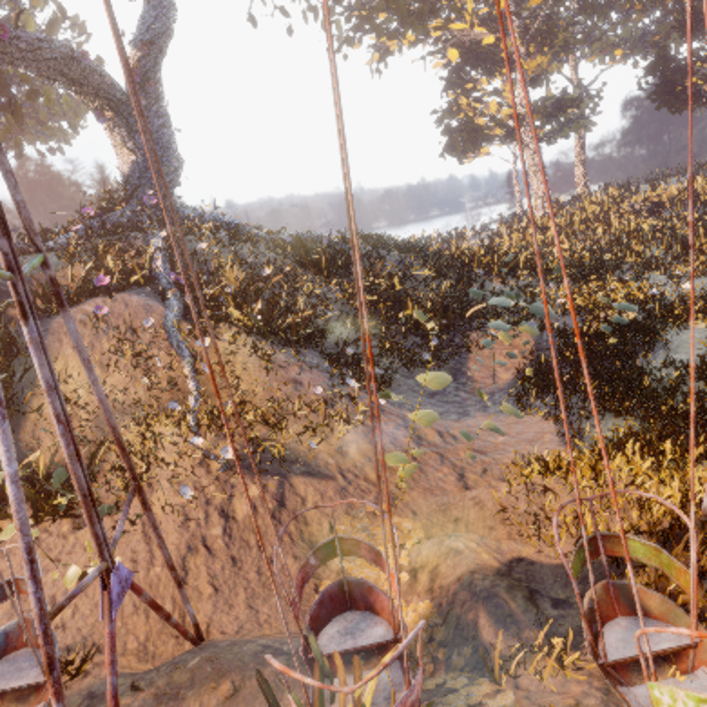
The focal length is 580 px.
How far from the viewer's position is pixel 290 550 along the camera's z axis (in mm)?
8446

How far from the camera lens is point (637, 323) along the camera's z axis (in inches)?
566

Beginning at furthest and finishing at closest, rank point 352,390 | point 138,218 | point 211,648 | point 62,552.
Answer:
point 138,218 → point 352,390 → point 62,552 → point 211,648

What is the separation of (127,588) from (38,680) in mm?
2137

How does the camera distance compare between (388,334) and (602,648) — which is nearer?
(602,648)

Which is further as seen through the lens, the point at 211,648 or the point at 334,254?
the point at 334,254

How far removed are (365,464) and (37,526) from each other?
5.44 metres

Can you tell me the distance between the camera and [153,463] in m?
9.46

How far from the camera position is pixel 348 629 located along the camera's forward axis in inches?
223

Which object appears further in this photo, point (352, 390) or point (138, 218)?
point (138, 218)

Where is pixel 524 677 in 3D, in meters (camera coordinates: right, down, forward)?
(1.64, 3.10, 5.40)

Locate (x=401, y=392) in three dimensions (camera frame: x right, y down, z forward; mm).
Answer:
(1084, 900, 12897)

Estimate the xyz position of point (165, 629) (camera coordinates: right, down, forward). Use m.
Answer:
(-2.48, 3.69, 7.61)

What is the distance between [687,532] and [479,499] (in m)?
2.89

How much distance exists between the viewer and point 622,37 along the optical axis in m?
45.2

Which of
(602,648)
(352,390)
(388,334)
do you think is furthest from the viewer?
(388,334)

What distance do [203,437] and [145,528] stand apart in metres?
1.65

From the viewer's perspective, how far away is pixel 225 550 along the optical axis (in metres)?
8.36

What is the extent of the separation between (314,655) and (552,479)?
14.2 ft

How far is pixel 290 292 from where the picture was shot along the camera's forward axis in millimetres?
15300

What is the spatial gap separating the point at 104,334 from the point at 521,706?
10.2 m

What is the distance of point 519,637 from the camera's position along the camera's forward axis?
576 cm

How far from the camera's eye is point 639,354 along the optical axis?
1319 centimetres
